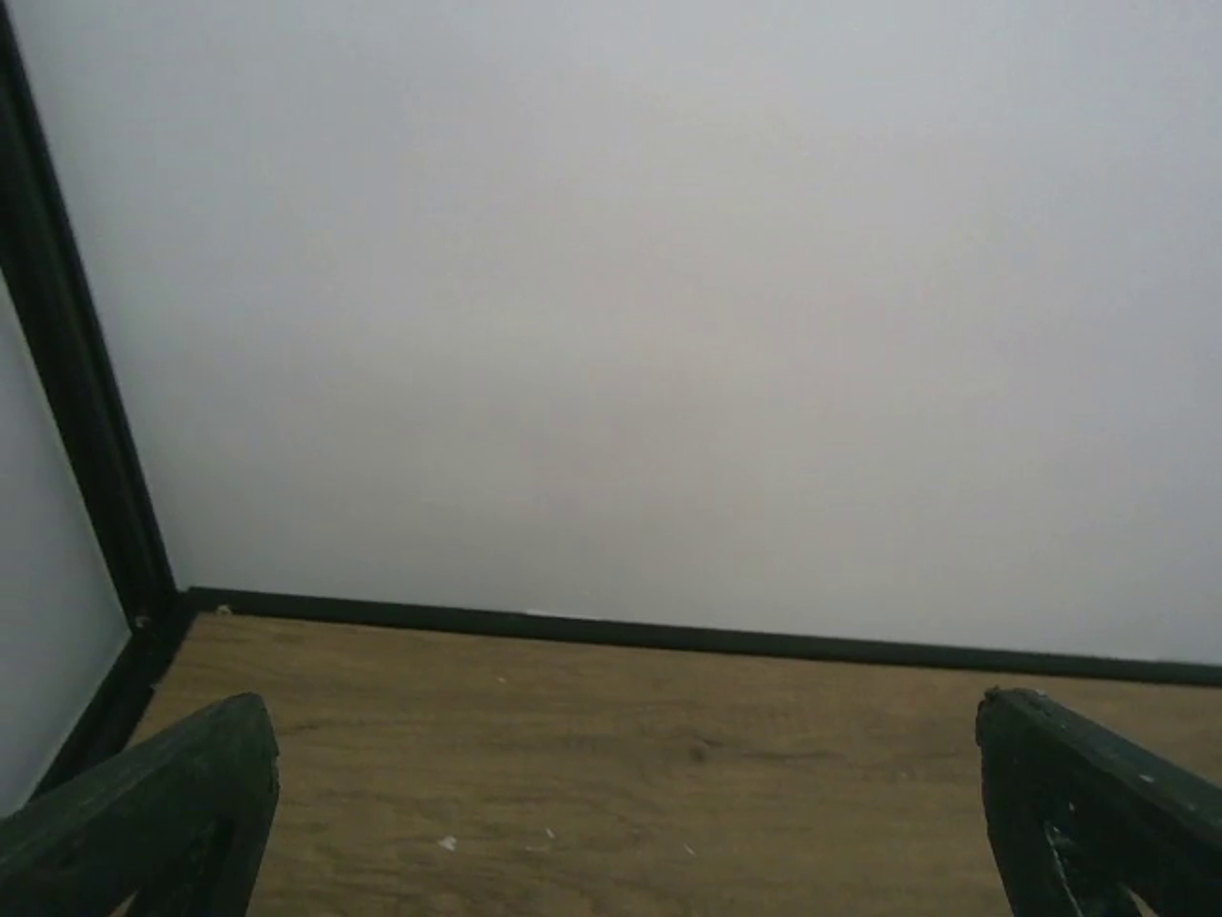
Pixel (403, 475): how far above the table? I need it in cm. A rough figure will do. 12 cm
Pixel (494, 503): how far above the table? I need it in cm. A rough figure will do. 10 cm
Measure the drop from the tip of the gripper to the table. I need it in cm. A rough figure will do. 38 cm
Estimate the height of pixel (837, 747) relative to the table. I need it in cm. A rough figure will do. 0 cm
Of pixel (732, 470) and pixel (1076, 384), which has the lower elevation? pixel (732, 470)
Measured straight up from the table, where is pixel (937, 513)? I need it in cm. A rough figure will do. 13 cm
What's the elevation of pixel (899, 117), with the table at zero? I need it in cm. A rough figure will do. 41 cm
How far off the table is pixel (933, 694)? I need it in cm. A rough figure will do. 0 cm
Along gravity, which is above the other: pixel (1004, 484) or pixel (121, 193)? pixel (121, 193)
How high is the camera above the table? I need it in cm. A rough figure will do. 47 cm
